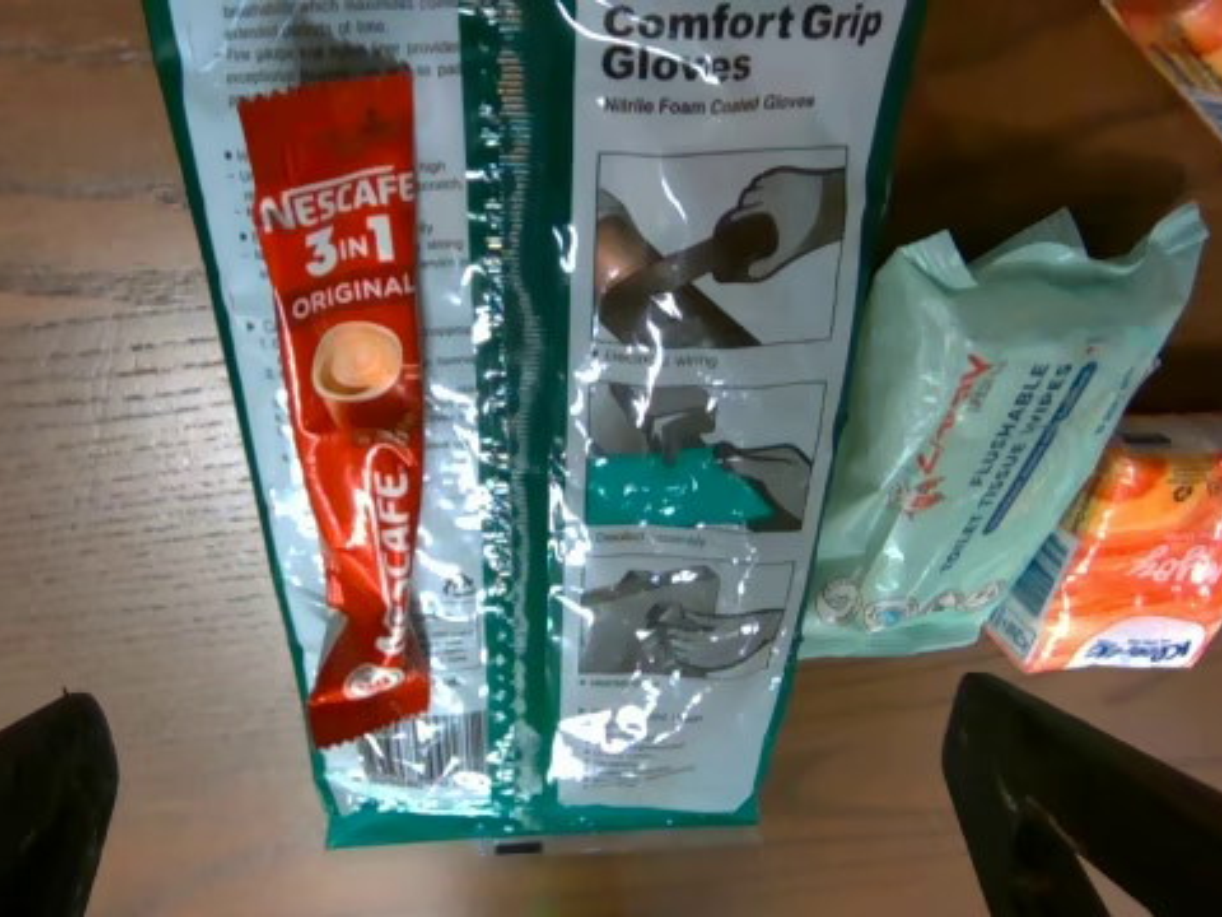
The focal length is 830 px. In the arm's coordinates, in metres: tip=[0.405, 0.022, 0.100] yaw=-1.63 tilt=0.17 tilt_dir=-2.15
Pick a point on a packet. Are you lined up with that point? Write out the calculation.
Packet: at (1009, 340)
Going straight down, the gripper lands at: (448, 398)
Error right in the image ≈ 0.113 m
Error up in the image ≈ 0.015 m
Image right, in the arm's axes = (cos(yaw), sin(yaw)) = (cos(-1.63), sin(-1.63)) = (-0.059, -0.998)
Image up, in the arm's axes = (-sin(yaw), cos(yaw)) = (0.998, -0.059)
Move = error right × image right + error up × image up = 0.113 × (-0.059, -0.998) + 0.015 × (0.998, -0.059) = (0.008, -0.114) m
Goal = tip + move = (0.405, 0.022) + (0.008, -0.114) = (0.413, -0.092) m
Length of the move = √(0.008² + (-0.114)²) = 0.114 m
Lined up (within 0.02 m)? 0.114 ≥ 0.02, so no
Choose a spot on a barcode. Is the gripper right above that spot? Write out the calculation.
Barcode: at (426, 750)
Going straight down, the gripper lands at: (448, 398)
Error right in the image ≈ -0.010 m
Error up in the image ≈ -0.111 m
Image right, in the arm's axes = (cos(yaw), sin(yaw)) = (cos(-1.63), sin(-1.63)) = (-0.059, -0.998)
Image up, in the arm's axes = (-sin(yaw), cos(yaw)) = (0.998, -0.059)
Move = error right × image right + error up × image up = -0.010 × (-0.059, -0.998) + (-0.111) × (0.998, -0.059) = (-0.110, 0.017) m
Goal = tip + move = (0.405, 0.022) + (-0.110, 0.017) = (0.295, 0.039) m
Length of the move = √((-0.110)² + 0.017²) = 0.111 m
Lined up (within 0.02 m)? 0.111 ≥ 0.02, so no
